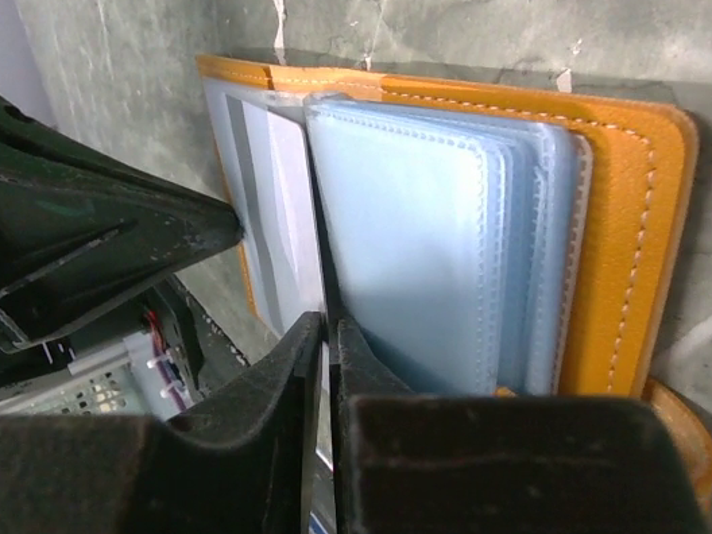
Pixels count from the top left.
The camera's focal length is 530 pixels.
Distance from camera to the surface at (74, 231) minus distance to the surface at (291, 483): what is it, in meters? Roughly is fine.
0.08 meters
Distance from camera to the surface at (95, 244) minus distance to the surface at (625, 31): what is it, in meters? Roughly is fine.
0.10 meters
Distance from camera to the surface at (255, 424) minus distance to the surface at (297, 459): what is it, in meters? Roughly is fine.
-0.03 meters
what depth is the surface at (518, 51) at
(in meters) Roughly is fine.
0.08 meters
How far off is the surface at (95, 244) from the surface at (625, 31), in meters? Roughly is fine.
0.16 meters
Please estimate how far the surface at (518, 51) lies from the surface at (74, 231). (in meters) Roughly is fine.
0.15 meters
